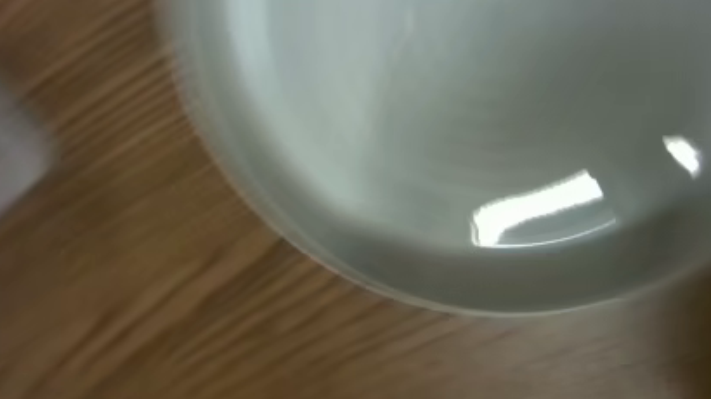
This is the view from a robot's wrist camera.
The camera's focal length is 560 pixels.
the depth at point [427, 372], in centimeters?
around 23.7 centimetres
How much distance separates the camera from point [619, 313], in centimeters?
around 20.1 centimetres
camera to point [482, 163] distance pls
In centimeters, please.
around 19.3 centimetres
Report the depth value at point [2, 58]. In centimeters, please.
around 23.4 centimetres
how far away is point [663, 13] from the camera in this shot
In centimeters, please.
around 15.8 centimetres
Give me the depth of point [339, 160]. In centimeters, please.
around 20.9 centimetres
